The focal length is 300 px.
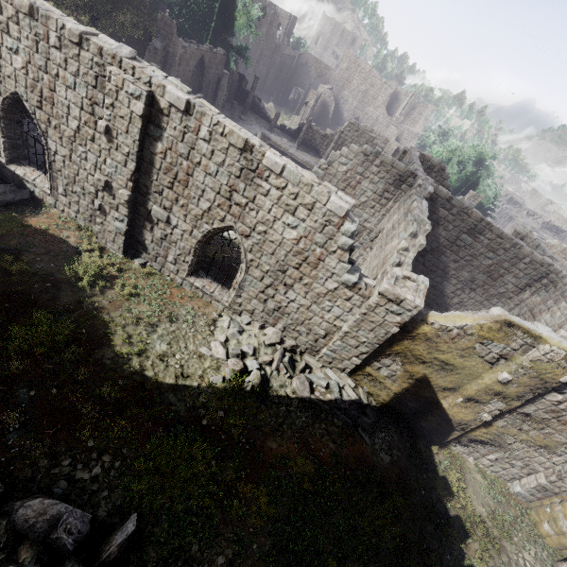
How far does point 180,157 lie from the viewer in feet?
31.1

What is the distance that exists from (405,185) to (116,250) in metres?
14.4

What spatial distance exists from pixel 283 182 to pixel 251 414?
7149 millimetres

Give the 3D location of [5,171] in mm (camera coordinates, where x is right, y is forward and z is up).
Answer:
(-11192, 12336, 4503)

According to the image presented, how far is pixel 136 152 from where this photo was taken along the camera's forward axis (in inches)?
377

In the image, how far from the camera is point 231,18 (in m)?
27.8

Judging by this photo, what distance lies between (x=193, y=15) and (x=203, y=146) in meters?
28.6

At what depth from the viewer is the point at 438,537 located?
934 centimetres

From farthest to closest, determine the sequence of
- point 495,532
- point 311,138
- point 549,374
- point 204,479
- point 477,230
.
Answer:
point 311,138 > point 477,230 > point 495,532 > point 549,374 > point 204,479

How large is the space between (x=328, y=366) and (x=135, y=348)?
22.8ft

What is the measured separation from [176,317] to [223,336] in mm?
1886

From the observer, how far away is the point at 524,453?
11.3 m

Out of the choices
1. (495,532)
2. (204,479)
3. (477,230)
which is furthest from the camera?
(477,230)

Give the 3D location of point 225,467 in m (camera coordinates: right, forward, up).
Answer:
(-1.56, 8.11, -4.94)

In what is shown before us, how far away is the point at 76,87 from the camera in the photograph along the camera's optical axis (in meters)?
9.33

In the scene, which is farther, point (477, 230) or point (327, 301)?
point (477, 230)

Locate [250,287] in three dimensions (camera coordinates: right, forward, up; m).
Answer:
(-1.22, 11.34, -0.16)

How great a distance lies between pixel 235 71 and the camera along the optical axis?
3212 centimetres

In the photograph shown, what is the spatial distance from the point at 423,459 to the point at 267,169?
11.9 meters

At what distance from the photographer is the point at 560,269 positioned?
16.4 m

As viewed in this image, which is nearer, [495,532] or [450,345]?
[450,345]

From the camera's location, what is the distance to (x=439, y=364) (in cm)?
1027
